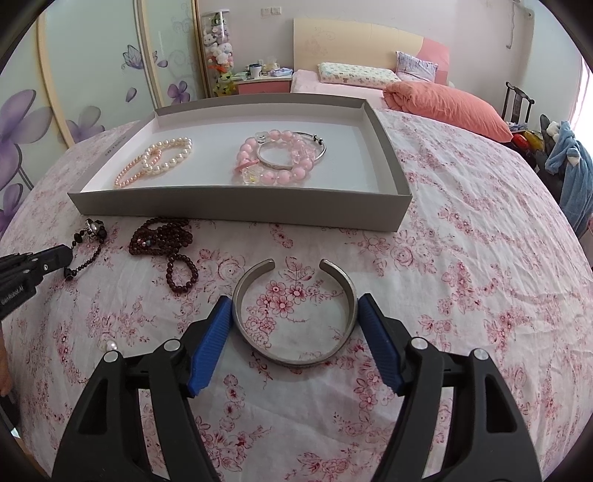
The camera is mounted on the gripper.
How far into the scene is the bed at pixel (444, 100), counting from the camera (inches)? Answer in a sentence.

It's 31.1 in away.

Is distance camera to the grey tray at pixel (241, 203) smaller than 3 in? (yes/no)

no

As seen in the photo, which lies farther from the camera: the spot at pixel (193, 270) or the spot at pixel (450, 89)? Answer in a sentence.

The spot at pixel (450, 89) is further away.

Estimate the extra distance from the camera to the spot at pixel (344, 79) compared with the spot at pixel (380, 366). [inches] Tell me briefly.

50.4 in more distance.

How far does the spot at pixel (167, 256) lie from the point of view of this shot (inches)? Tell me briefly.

About 5.6 in from the camera.

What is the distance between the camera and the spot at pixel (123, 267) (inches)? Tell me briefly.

5.4 in, roughly.

